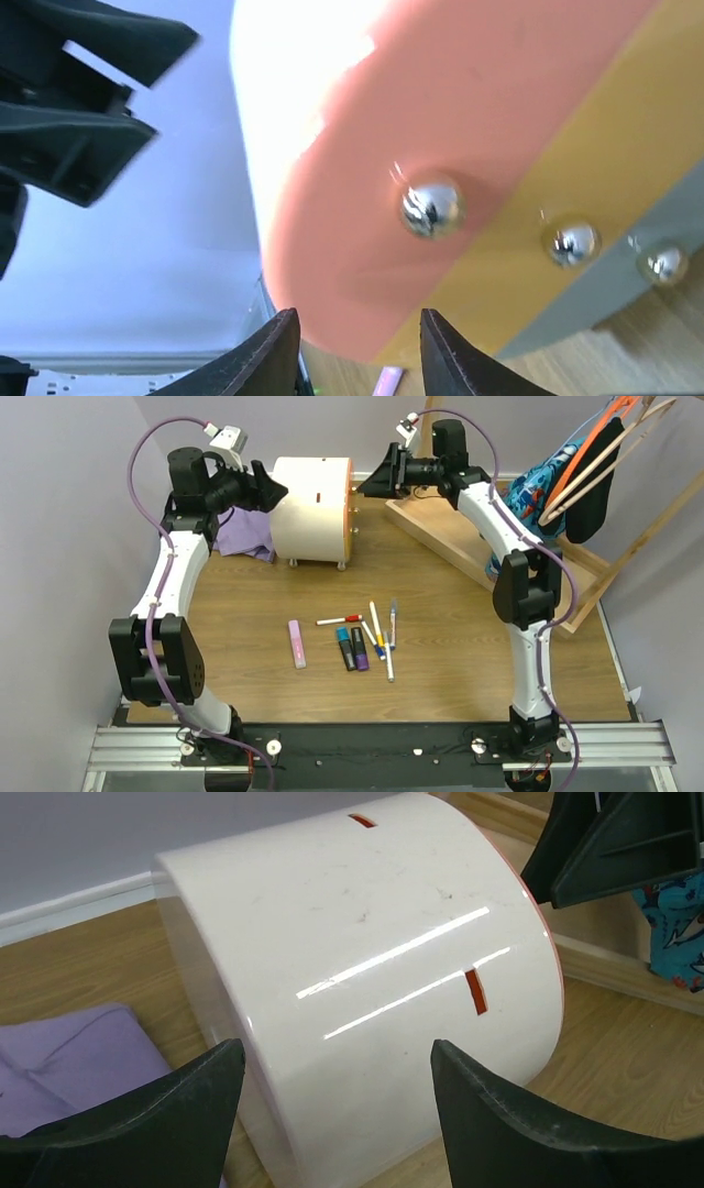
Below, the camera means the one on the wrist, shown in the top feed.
Q: How far do the arm's fingertips sit from the drawer fronts @ (492,127)? Reply in plain English.
A: The gap is 7.7 cm.
